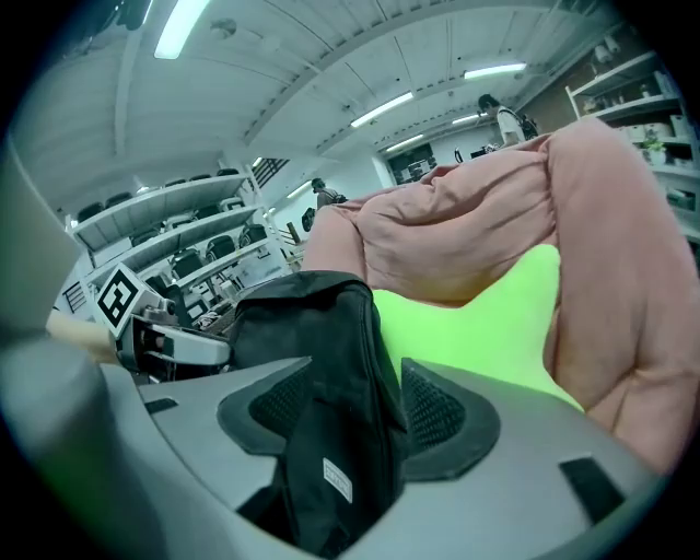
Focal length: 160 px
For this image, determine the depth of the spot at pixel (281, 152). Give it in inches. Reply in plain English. The depth is 111.8 in.
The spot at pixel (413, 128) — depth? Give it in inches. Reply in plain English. 141.6 in from the camera.
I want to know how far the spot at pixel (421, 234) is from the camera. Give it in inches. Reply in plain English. Approximately 10.5 in.
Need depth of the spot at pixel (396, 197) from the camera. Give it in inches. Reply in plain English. 11.7 in, roughly.
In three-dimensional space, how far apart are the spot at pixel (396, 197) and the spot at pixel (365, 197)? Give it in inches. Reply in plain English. ~4.7 in
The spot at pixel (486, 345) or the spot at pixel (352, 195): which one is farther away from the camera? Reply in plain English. the spot at pixel (352, 195)
